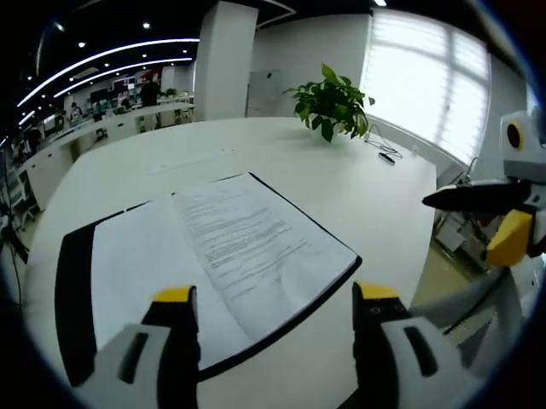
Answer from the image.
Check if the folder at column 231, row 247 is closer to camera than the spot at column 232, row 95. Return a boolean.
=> true
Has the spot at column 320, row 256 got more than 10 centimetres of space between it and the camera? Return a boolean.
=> true
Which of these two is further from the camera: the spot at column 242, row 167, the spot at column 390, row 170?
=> The spot at column 390, row 170, I'd say.
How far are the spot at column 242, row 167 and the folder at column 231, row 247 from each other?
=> Just about 27.4 centimetres.
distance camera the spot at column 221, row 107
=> 244.9 centimetres, roughly.
